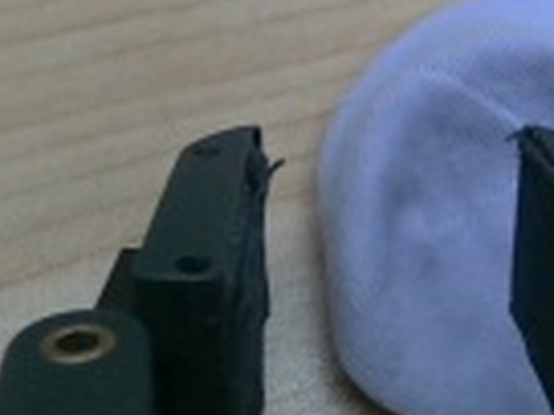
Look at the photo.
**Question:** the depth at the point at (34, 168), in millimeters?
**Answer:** About 126 millimeters from the camera.

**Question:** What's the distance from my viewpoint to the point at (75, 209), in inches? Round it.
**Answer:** Somewhere near 5 inches.

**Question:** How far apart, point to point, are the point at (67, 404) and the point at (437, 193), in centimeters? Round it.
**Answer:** Somewhere around 6 centimeters.

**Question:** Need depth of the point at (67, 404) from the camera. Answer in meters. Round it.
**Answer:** Approximately 0.06 meters.

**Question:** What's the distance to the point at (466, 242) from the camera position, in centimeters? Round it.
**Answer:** Around 10 centimeters.

